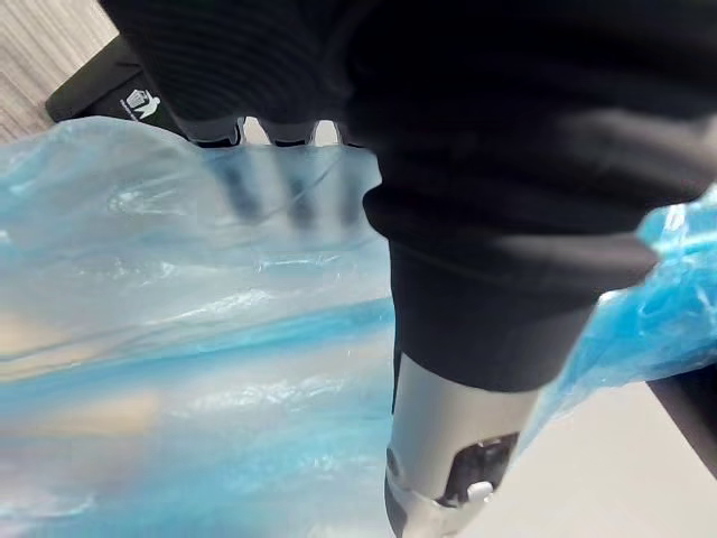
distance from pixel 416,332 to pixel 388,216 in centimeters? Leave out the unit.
2.4
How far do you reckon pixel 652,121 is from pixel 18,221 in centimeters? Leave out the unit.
20.0
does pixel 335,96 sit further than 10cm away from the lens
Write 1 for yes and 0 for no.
0
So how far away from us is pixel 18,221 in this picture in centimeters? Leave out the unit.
13.4
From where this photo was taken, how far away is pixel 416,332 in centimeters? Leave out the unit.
6.8
